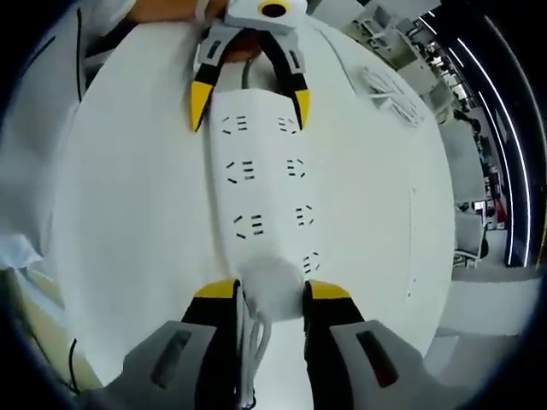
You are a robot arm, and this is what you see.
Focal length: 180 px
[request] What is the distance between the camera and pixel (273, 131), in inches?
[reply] 6.3
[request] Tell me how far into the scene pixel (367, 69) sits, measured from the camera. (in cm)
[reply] 27.1
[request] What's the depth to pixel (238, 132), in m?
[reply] 0.153
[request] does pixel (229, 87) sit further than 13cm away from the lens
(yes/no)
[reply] yes
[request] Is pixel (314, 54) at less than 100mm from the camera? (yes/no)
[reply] no
